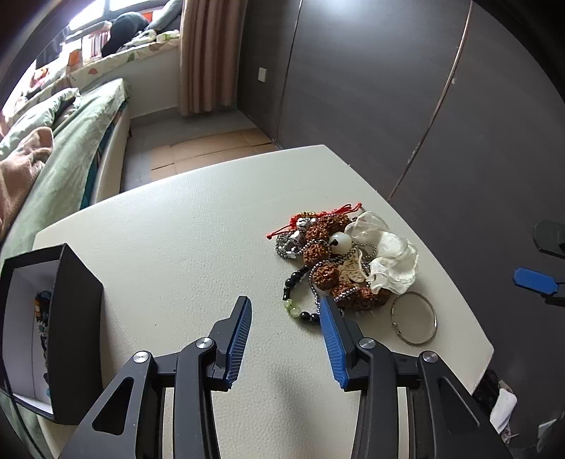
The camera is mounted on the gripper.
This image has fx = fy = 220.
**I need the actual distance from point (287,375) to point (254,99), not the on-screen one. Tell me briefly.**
Roughly 146.7 centimetres.

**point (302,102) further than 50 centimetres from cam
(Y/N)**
Y

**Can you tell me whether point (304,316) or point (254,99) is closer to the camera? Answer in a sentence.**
Point (304,316) is closer to the camera.

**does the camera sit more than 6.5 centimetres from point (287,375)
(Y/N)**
Y

